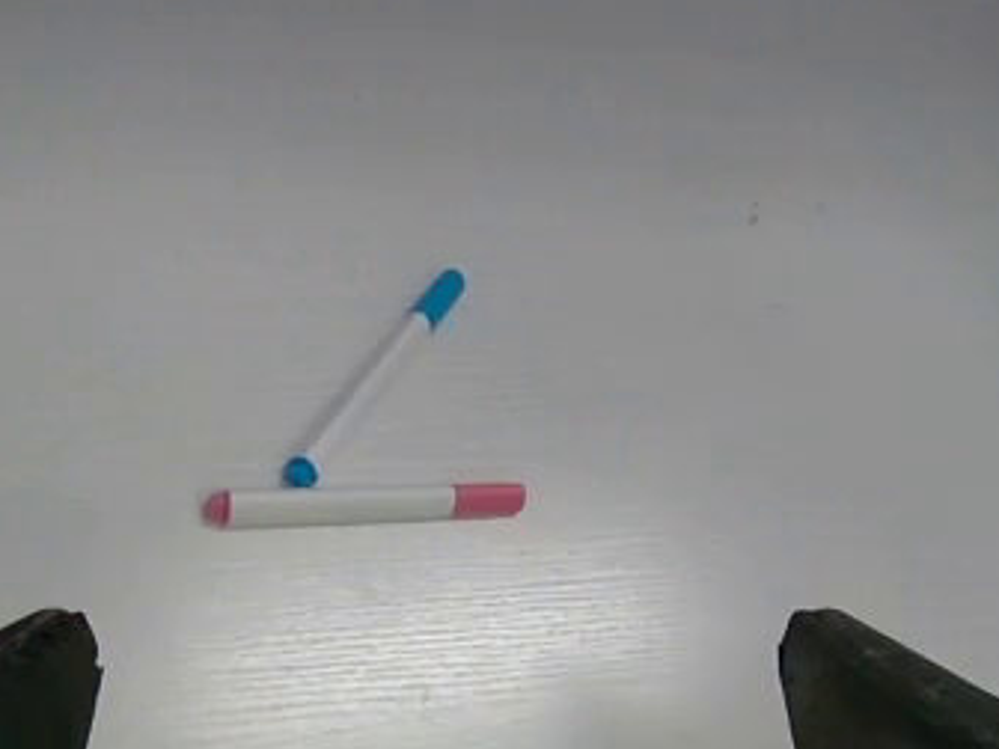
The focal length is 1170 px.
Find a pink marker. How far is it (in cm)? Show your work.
Position in the image: (456, 500)
Edges: (203, 511), (524, 500)
Size in the image = √((524 - 203)² + (511 - 500)²) = 321 px
Physical size ≈ 12.1 cm
Distance from the camera = focal length × physical size / size in the image = 1170 × 12.1 / 321 = 44.1 cm
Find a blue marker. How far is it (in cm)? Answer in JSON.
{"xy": [429, 310], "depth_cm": 47.0}
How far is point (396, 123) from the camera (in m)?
0.519
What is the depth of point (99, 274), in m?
0.437
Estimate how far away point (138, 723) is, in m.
0.375
